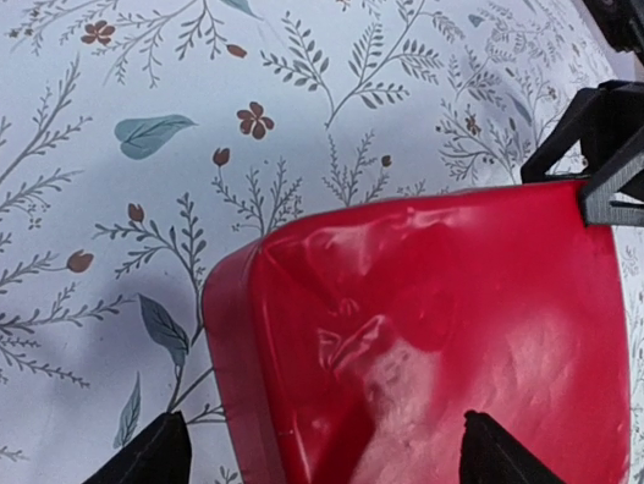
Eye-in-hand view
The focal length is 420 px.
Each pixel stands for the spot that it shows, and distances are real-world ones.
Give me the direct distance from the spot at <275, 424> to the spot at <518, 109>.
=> roughly 27.8 cm
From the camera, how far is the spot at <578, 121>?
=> roughly 19.8 cm
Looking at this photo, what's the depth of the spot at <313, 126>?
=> roughly 18.6 cm
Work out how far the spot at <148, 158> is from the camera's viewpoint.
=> roughly 14.9 cm
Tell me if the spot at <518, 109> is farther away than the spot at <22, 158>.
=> yes
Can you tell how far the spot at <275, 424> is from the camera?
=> roughly 9.1 cm
